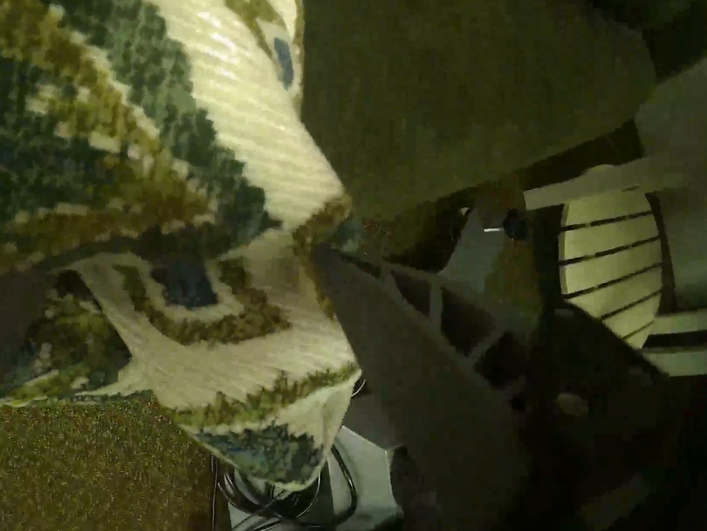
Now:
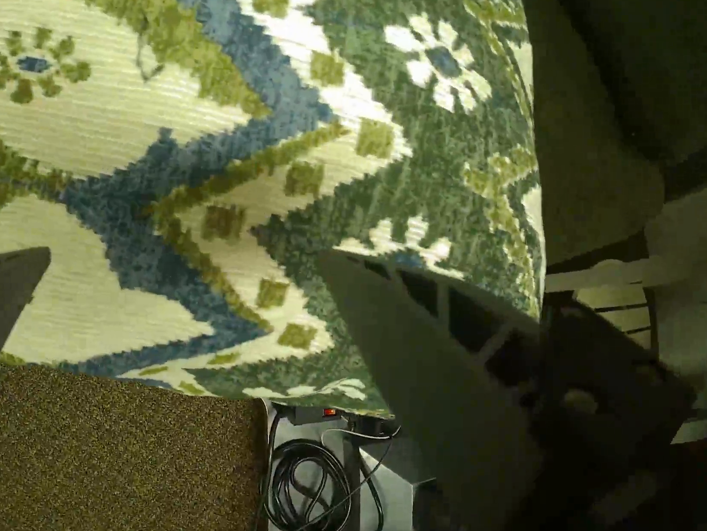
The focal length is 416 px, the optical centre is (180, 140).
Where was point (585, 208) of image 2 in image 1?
[543, 88]
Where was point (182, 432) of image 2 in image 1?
[125, 411]
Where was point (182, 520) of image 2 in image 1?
[140, 506]
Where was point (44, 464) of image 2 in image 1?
out of view
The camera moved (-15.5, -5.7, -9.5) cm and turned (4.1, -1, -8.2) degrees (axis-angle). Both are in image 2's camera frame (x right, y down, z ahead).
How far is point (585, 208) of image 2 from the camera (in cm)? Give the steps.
In image 1: (543, 88)
Lens distortion: too large to triangulate
Depth: about 42.6 cm
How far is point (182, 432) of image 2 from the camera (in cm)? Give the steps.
In image 1: (125, 411)
Lens distortion: too large to triangulate
Depth: about 74.1 cm
